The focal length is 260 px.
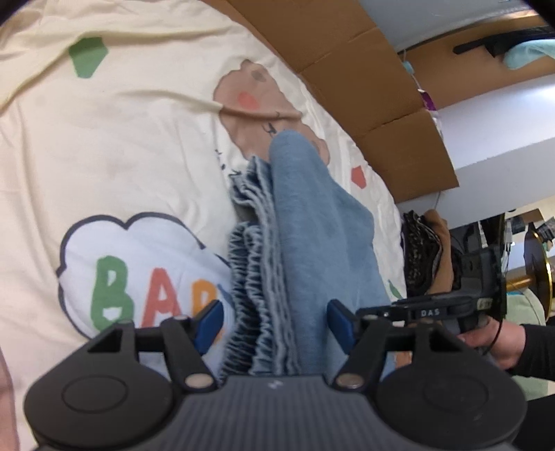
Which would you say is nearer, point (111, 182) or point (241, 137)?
point (111, 182)

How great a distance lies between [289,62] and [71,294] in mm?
573

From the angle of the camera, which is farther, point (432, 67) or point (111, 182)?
point (432, 67)

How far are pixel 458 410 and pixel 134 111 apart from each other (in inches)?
9.67

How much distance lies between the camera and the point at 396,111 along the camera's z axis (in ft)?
1.549

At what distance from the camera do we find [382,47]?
14.82 inches

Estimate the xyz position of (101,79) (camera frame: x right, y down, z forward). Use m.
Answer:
(-0.142, -0.134, 0.142)

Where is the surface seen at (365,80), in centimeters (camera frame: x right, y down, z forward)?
(19.3, -34.8, 44.6)

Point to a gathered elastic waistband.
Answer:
(249,277)

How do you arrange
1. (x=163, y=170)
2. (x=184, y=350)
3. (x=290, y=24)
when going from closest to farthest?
(x=184, y=350)
(x=163, y=170)
(x=290, y=24)

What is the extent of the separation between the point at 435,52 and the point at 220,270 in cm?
89.3

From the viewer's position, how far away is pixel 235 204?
0.717 feet

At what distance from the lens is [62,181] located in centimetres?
11.6

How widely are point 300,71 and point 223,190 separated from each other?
1.422 ft

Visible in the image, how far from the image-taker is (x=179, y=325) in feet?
0.288

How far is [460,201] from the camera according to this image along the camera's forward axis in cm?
62.1

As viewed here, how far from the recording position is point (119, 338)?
0.077m

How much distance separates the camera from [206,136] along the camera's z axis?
214 millimetres
